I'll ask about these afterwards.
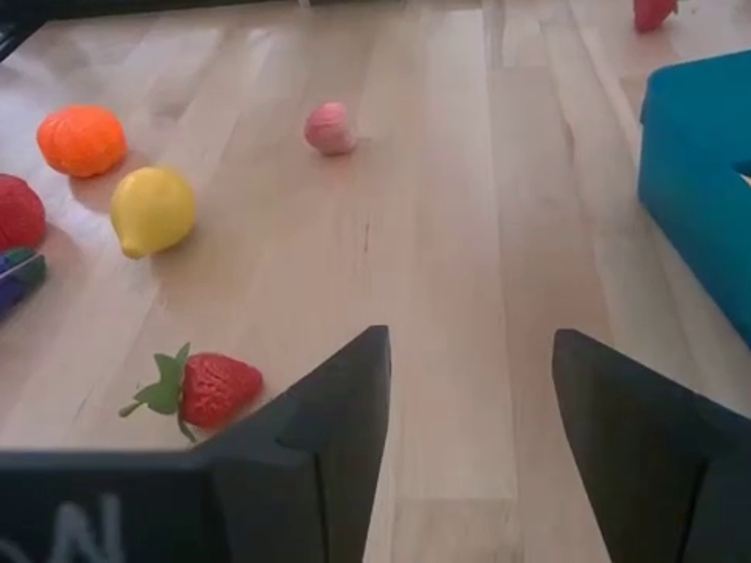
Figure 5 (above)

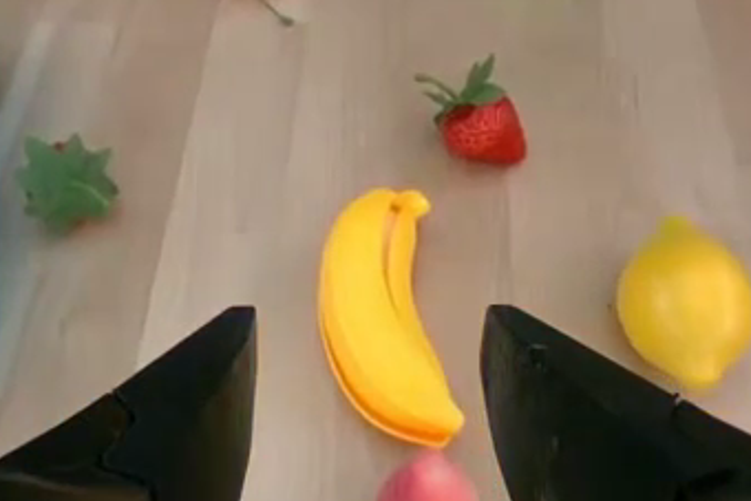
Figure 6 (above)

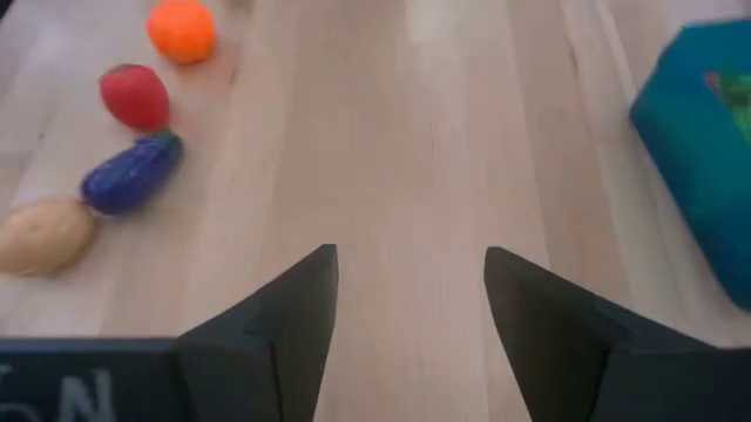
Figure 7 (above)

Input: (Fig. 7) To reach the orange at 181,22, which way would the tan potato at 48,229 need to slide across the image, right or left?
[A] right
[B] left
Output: [A]
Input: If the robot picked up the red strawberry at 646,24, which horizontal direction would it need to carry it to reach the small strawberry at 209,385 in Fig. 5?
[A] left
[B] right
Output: [A]
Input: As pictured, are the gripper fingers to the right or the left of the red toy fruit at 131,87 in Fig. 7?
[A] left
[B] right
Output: [B]
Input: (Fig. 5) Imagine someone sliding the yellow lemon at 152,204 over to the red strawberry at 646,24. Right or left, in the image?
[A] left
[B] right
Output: [B]
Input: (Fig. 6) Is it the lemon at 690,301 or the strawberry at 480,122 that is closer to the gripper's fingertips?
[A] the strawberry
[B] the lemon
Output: [B]
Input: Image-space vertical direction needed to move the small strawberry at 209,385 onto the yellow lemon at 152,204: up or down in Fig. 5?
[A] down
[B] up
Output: [B]
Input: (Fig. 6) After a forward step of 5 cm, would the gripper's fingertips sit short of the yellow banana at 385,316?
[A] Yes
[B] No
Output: [A]
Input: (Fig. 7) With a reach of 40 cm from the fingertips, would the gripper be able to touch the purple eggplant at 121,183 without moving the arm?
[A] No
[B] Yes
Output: [B]
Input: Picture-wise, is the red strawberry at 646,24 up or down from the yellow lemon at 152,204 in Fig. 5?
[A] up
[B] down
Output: [A]
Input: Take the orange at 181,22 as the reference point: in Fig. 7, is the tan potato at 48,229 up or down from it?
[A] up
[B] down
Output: [B]
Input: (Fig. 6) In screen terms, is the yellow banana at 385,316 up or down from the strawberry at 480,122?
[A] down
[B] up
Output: [A]
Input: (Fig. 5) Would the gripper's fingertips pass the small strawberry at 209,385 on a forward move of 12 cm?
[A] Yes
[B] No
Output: [A]
